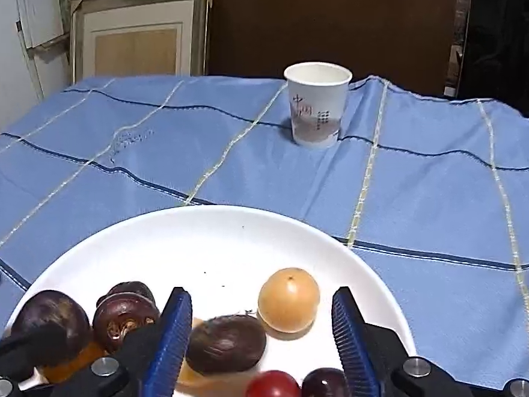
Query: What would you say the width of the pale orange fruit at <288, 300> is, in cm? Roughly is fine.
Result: Best guess: 4 centimeters.
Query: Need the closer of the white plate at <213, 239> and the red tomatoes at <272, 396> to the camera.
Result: Closer: the red tomatoes
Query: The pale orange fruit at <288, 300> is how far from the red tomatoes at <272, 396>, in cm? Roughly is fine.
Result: About 6 centimeters, straight-line.
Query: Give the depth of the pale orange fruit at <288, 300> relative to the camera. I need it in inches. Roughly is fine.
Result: Roughly 8 inches.
